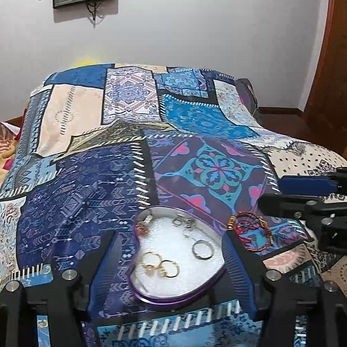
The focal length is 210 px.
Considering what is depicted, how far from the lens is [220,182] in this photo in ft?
0.93

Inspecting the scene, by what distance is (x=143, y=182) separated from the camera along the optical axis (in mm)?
273

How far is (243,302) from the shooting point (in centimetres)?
7.3

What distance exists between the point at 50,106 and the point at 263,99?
1867 mm

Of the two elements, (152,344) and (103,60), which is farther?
(103,60)

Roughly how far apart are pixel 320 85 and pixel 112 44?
1.92 meters

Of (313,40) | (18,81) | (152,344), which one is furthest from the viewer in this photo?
(313,40)

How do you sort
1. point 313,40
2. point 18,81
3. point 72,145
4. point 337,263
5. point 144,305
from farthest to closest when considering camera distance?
1. point 313,40
2. point 18,81
3. point 72,145
4. point 337,263
5. point 144,305

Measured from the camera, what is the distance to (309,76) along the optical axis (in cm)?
167.2

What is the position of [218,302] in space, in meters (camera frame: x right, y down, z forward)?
(0.043, 0.121, 0.165)

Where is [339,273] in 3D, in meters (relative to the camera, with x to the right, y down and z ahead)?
(0.220, 0.128, 0.184)

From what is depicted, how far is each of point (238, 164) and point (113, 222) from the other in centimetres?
20.5

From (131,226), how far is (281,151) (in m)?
0.30

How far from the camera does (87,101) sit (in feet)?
1.83

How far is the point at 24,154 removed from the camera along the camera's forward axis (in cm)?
40.1

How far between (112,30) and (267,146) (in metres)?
1.26

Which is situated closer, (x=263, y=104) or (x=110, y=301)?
(x=110, y=301)

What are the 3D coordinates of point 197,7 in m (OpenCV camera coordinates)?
(0.167, -1.155, 1.095)

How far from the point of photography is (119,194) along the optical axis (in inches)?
10.16

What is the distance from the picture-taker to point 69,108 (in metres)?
0.52

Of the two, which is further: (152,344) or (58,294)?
(152,344)

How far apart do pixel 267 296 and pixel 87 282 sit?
0.236ft

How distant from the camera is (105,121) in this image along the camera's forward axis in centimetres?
53.0
